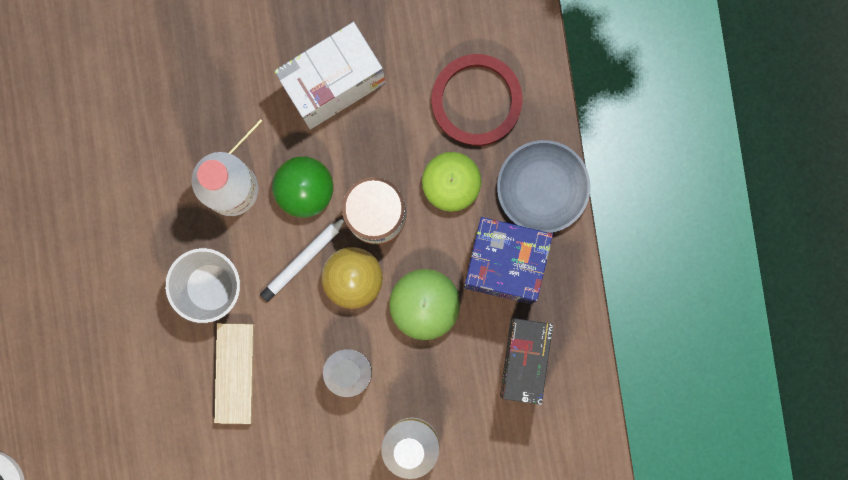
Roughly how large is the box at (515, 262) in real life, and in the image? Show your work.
Real size ≈ 7.5 cm
Edge pixels: (472, 252), (544, 269)
Size in the image = √((544 - 472)² + (269 - 252)²) = 74 px
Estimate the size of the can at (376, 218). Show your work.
Real size ≈ 7.0 cm
Edge pixels: (363, 179), (385, 242)
Size in the image = √((385 - 363)² + (242 - 179)²) = 67 px
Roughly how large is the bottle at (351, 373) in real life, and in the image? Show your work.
Real size ≈ 5.1 cm
Edge pixels: (323, 373), (371, 373)
Size in the image = 371 - 323 = 48 px
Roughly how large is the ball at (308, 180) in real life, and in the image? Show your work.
Real size ≈ 6.6 cm
Edge pixels: (281, 208), (324, 165)
Size in the image = √((324 - 281)² + (208 - 165)²) = 61 px
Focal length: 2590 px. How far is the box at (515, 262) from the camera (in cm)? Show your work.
Distance = focal length × real size / size in the image = 2590 × 7.5 / 74 = 262.5 cm
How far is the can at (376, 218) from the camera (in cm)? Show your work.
Distance = focal length × real size / size in the image = 2590 × 7.0 / 67 = 270.6 cm
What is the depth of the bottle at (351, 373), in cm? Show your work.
Distance = focal length × real size / size in the image = 2590 × 5.1 / 48 = 275.2 cm
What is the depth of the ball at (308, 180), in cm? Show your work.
Distance = focal length × real size / size in the image = 2590 × 6.6 / 61 = 280.2 cm
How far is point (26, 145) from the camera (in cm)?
285.0
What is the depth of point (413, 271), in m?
2.80
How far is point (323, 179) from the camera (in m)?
2.79
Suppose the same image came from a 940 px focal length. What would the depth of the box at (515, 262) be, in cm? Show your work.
Distance = focal length × real size / size in the image = 940 × 7.5 / 74 = 95.3 cm
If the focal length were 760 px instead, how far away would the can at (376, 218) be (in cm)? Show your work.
Distance = focal length × real size / size in the image = 760 × 7.0 / 67 = 79.4 cm
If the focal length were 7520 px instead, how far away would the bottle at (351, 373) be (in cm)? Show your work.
Distance = focal length × real size / size in the image = 7520 × 5.1 / 48 = 799.0 cm
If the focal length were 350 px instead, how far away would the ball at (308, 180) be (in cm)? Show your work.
Distance = focal length × real size / size in the image = 350 × 6.6 / 61 = 37.9 cm
